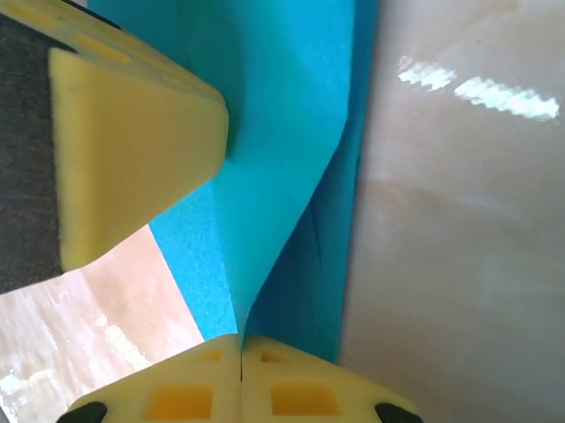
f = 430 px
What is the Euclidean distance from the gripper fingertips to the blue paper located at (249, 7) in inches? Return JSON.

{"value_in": 2.9}

